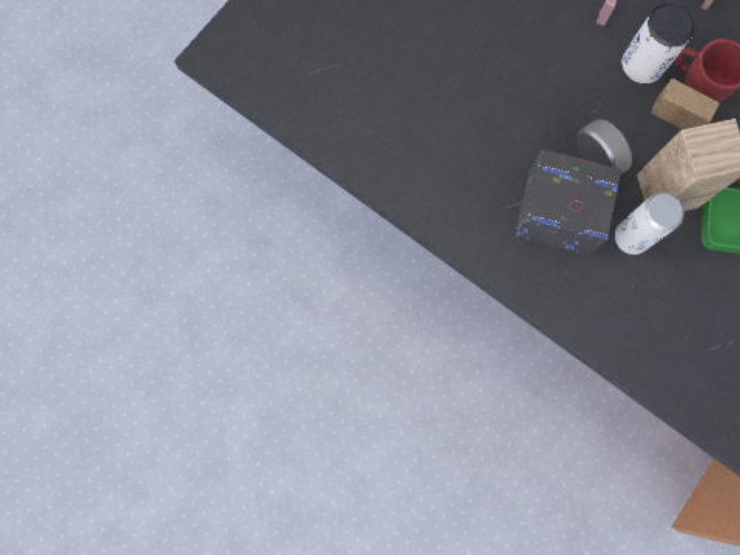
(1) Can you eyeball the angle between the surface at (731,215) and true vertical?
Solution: about 90°
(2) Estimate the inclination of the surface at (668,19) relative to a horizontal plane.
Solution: about 0°
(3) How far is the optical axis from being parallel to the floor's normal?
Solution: about 12°
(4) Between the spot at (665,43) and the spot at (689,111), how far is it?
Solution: about 11 centimeters
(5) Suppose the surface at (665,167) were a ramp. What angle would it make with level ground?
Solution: about 90°
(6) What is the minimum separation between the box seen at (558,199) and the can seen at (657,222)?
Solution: about 3 centimeters
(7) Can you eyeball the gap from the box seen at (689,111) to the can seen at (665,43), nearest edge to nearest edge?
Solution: about 2 centimeters
